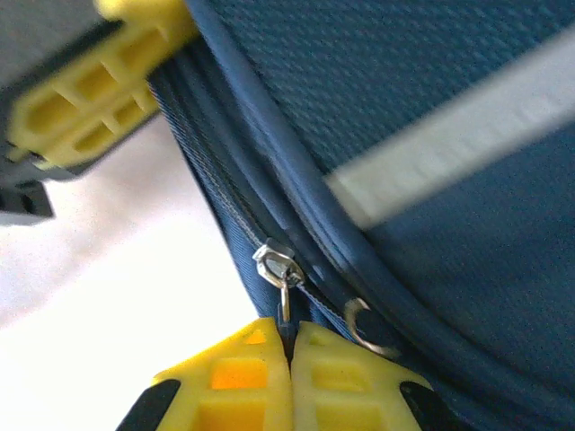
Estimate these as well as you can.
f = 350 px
Q: distance between pixel x=59, y=52 and pixel x=31, y=57, in mm? A rough figure will do. Just the number.
5
How far from the camera would you say pixel x=59, y=52 is, in mm? A rough figure will do. Just the number.
62
Check whether the distance from the camera to pixel x=17, y=199 exceeds 230 millimetres.
No.
